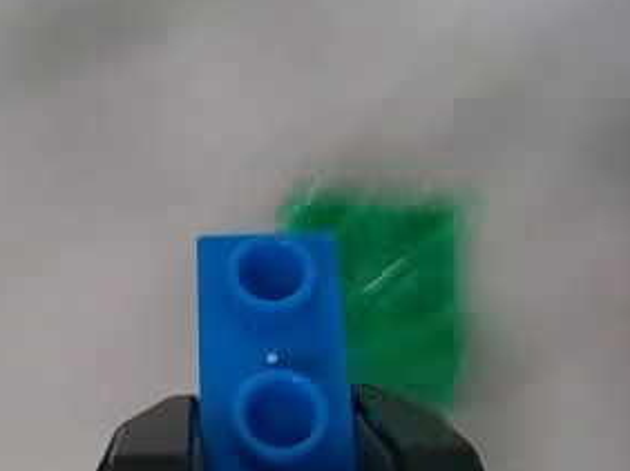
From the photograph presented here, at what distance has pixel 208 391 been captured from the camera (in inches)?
3.59

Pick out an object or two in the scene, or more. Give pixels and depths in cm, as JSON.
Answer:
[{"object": "small blue block", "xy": [273, 371], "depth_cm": 8.9}]

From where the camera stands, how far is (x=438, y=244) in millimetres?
153

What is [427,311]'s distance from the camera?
0.480 ft

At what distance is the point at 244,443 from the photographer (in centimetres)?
8.6

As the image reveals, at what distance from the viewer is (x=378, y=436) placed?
0.269 feet

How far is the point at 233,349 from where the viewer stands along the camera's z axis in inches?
3.70

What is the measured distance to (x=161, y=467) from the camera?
7.4 centimetres
